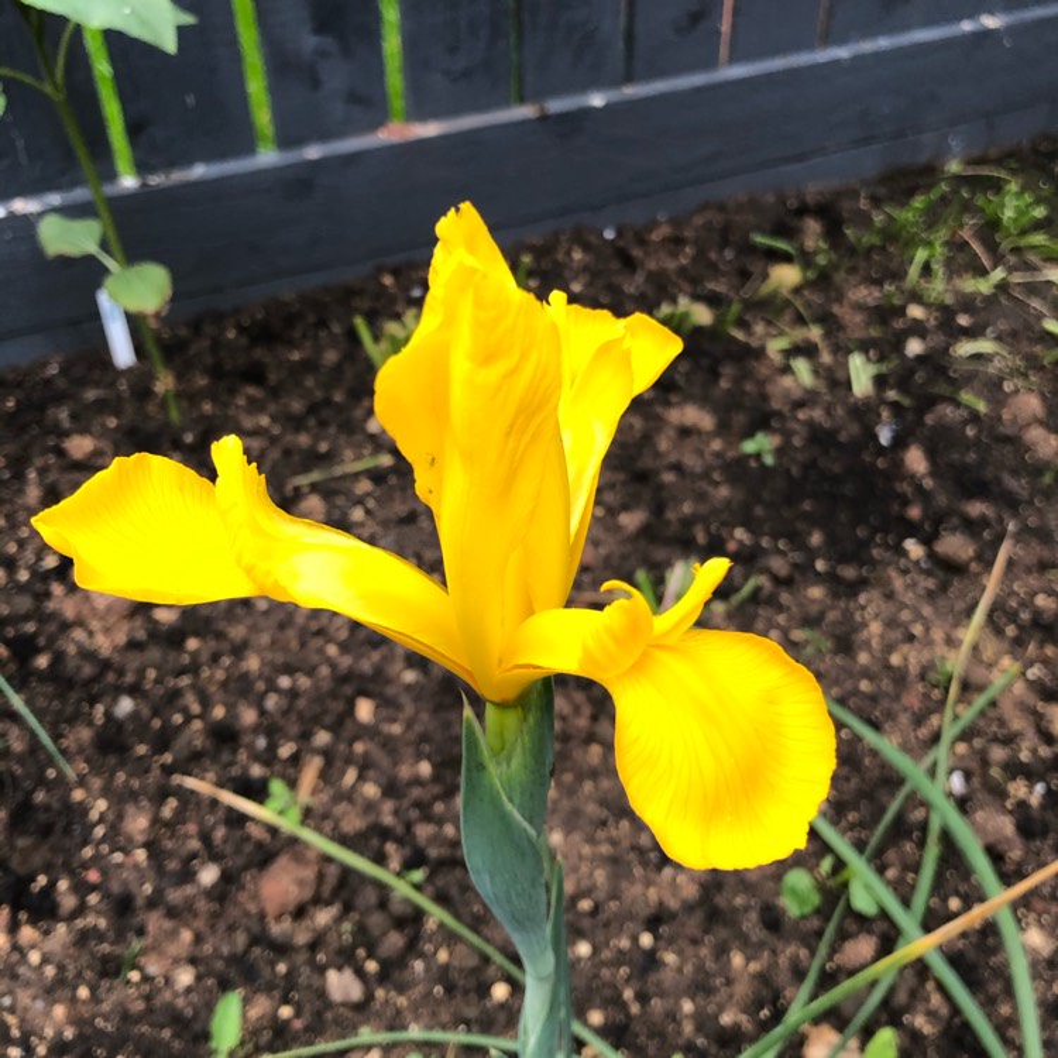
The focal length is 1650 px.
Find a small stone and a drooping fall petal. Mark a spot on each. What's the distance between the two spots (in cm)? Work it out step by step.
Small stone: pixel (288, 882), depth ≈ 34.3 cm
Drooping fall petal: pixel (698, 722), depth ≈ 20.5 cm
Gap across the image ≈ 8.7 cm
Depth gap = 34.3 - 20.5 = 13.8 cm
Total distance = √(gap across the image² + depth gap²) = √(8.7² + 13.8²) = 16.3 cm
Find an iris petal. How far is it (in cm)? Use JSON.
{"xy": [601, 392], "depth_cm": 23.2}
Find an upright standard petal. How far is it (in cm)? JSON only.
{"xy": [485, 449], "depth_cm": 20.2}
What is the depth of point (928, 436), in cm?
45.4
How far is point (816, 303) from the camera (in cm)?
50.2
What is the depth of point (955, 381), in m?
0.473
